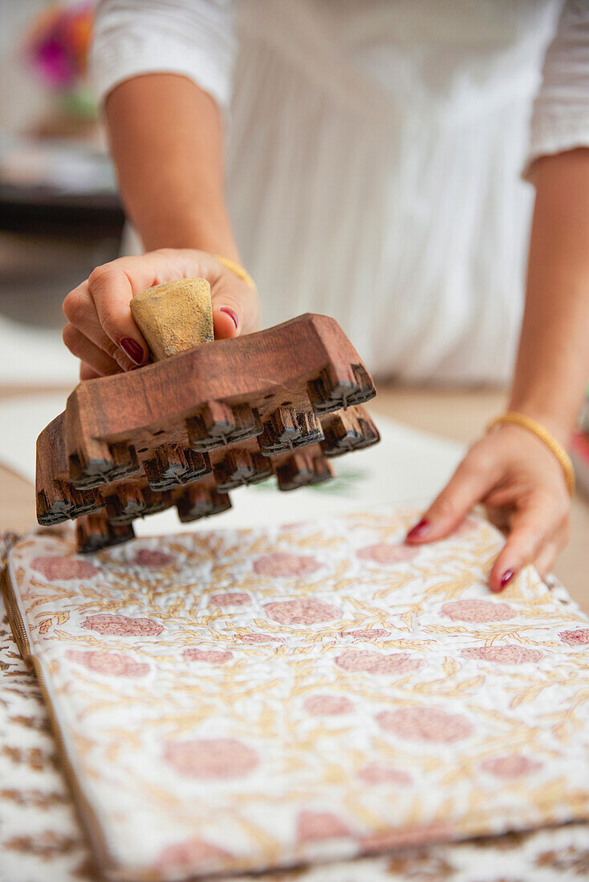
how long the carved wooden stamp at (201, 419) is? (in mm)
146 mm
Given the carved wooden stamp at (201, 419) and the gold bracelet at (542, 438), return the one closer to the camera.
the carved wooden stamp
